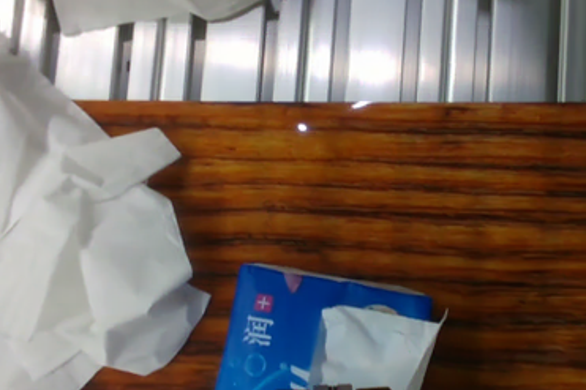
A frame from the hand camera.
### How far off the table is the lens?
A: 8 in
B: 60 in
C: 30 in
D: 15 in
D: 15 in

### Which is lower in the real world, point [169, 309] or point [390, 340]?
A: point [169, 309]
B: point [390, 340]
A: point [169, 309]

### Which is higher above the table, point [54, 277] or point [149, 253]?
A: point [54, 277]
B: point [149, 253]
B: point [149, 253]

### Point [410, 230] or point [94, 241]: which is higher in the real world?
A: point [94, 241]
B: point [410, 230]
A: point [94, 241]

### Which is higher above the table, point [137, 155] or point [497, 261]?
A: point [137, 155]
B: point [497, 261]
A: point [137, 155]

